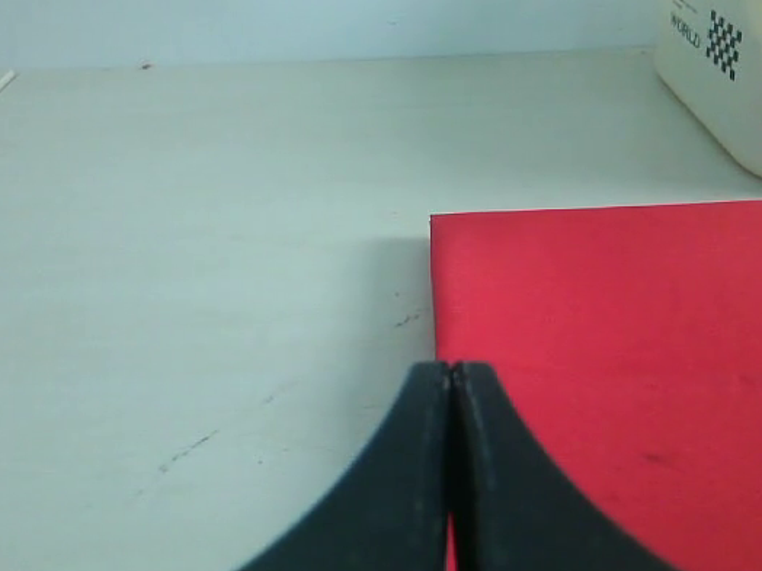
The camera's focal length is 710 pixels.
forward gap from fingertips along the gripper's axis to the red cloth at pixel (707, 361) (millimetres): 195
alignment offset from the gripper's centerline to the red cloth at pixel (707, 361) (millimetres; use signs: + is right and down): (121, 108)
